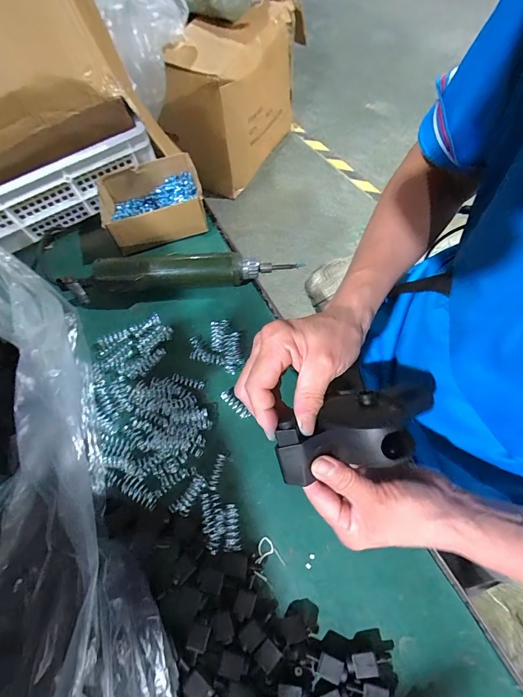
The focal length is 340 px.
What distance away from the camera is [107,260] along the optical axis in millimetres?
415

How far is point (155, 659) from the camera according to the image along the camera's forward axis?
26.2 cm

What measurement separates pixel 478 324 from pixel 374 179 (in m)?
1.268

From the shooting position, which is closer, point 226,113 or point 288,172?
point 226,113

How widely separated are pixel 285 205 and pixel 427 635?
134.8cm

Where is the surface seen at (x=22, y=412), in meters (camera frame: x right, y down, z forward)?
(-0.212, 0.057, 0.294)

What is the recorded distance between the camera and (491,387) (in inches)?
10.85

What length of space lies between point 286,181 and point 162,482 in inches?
52.67

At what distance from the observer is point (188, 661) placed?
27.6 cm

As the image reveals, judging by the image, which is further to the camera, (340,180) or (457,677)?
(340,180)

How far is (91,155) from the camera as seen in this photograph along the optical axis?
71.6 cm

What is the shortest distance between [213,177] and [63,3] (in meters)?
0.733

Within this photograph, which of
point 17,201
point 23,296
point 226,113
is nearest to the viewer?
point 23,296

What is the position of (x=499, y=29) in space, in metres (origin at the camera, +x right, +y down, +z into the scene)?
(0.149, -0.199, 0.236)

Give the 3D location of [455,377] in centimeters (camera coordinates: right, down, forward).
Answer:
(17.7, 2.7, 31.7)

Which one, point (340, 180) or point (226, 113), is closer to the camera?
point (226, 113)

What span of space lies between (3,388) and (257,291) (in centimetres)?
30.2

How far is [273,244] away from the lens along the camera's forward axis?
131.7 centimetres

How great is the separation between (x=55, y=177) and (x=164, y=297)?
0.485 m

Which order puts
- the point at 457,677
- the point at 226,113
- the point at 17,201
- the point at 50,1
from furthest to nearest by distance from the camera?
the point at 226,113 > the point at 17,201 > the point at 50,1 > the point at 457,677

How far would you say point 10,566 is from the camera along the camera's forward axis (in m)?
0.282

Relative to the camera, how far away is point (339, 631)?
291mm

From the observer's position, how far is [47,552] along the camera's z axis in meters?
0.281
